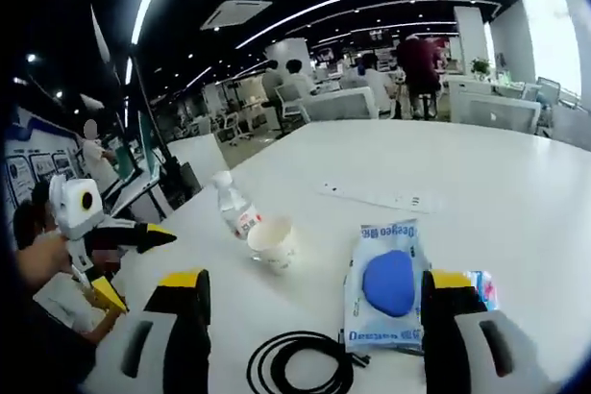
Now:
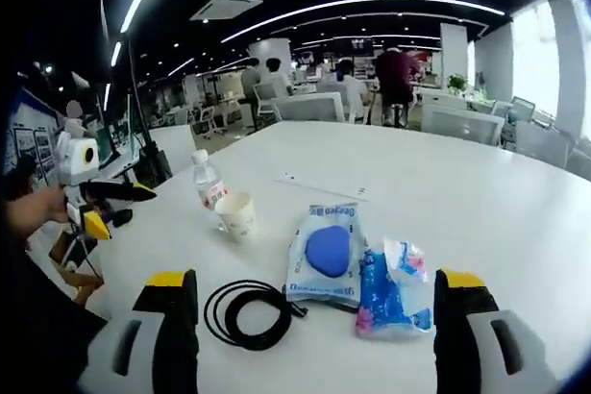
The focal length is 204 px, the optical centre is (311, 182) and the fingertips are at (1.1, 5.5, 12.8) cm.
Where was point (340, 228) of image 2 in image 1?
[400, 252]
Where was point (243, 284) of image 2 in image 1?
[292, 337]
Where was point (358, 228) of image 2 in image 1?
[421, 251]
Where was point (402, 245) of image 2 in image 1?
[475, 274]
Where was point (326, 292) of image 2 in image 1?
[392, 339]
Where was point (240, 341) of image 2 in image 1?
out of view
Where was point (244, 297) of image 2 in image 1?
[293, 346]
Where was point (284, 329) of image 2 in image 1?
[348, 385]
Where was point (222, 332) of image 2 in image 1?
out of view
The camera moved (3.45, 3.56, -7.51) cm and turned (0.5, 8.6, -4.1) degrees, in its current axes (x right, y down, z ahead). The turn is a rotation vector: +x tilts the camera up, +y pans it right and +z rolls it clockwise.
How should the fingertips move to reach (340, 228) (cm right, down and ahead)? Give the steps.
Match in image 1: (400, 252)
Lens distortion: too large to triangulate
Depth ~ 37.9 cm
Right of the camera ~ 5.6 cm
Down from the camera ~ 8.7 cm
Offset = (right, down, depth) - fingertips = (5.6, 8.7, 37.9) - (1.1, 5.5, 12.8) = (4.5, 3.2, 25.1) cm
Between the fingers? no
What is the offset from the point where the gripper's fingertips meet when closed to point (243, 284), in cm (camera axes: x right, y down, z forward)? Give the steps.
Match in image 1: (292, 337)
Lens distortion: too large to triangulate
Depth ~ 27.7 cm
Right of the camera ~ -10.6 cm
Down from the camera ~ 16.1 cm
Offset = (right, down, depth) - fingertips = (-10.6, 16.1, 27.7) - (1.1, 5.5, 12.8) = (-11.7, 10.6, 14.9) cm
Between the fingers? no
